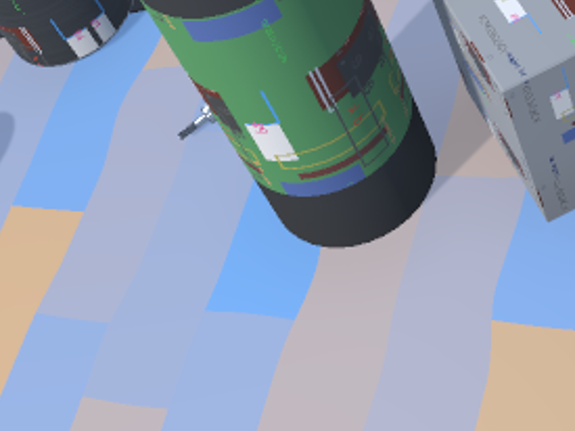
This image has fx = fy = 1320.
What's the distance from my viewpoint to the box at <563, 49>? Looks like 474 millimeters.
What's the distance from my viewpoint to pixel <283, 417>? Looks like 532 millimeters.
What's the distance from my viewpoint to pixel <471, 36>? Looks like 492 millimeters.
